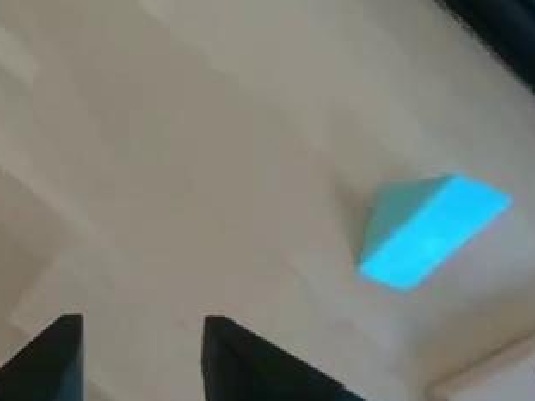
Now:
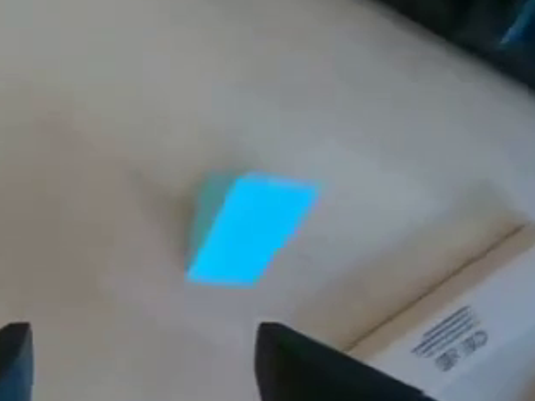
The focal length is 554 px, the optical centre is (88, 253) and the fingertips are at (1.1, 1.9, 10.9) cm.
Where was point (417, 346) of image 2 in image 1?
out of view
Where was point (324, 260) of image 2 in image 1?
[469, 281]
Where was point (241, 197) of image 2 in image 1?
[451, 192]
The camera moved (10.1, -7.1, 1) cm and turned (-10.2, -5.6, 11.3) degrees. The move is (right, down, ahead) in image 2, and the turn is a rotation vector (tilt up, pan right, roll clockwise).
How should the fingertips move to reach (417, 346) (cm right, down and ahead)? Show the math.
Match in image 1: out of view, so can't triangulate
Depth ≈ 22.2 cm
Right of the camera = (x - centre x) × depth / focal length = (417 - 88) × 22.2 / 554 = 13.2 cm
Down from the camera = (y - centre y) × depth / focal length = (346 - 253) × 22.2 / 554 = 3.7 cm
Offset = (right, down, depth) - fingertips = (13.2, 3.7, 22.2) - (1.1, 1.9, 10.9) = (12.1, 1.8, 11.3) cm
Is that point where the fingertips would close? no
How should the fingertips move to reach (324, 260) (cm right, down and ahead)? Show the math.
Match in image 1: (469, 281)
Lens distortion: small
Corrected for the turn = (469, 281) rotated by (10.2, 5.6, -11.3) degrees = (551, 92)
Disparity in x = 551 - 324 = 227 px
Pixels from centre = 551 - 88 = 463 px
Depth = (focal length × move right - pixels from centre × move ahead) / disparity = (554 × 10.1 - 463 × 1) / 227 = (5595.4 - 463) / 227 = 5132.4 / 227 = 22.6 cm
Right of the camera = (x - centre x) × depth / focal length = (324 - 88) × 22.6 / 554 = 9.6 cm
Down from the camera = (y - centre y) × depth / focal length = (260 - 253) × 22.6 / 554 = 0.3 cm
Offset = (right, down, depth) - fingertips = (9.6, 0.3, 22.6) - (1.1, 1.9, 10.9) = (8.5, -1.6, 11.7) cm
Is that point where the fingertips would close? no
